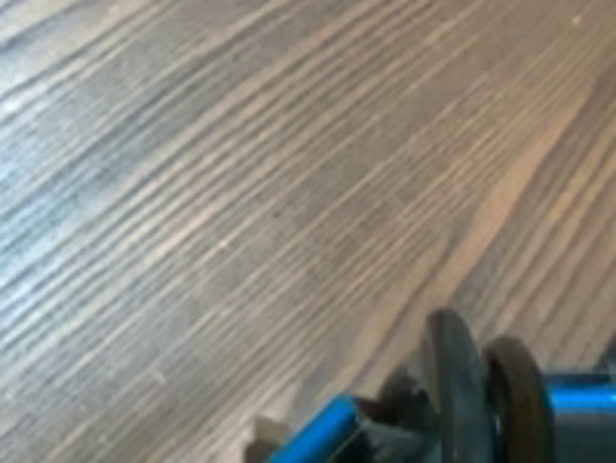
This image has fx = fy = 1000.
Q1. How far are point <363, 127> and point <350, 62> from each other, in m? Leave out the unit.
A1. 0.021

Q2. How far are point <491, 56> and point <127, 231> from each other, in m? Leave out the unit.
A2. 0.139

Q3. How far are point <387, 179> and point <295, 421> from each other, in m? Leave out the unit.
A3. 0.083

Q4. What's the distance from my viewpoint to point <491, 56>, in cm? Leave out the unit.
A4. 34.8

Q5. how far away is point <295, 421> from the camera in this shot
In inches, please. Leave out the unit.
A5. 12.1

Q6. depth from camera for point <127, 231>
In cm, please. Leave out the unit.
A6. 29.5

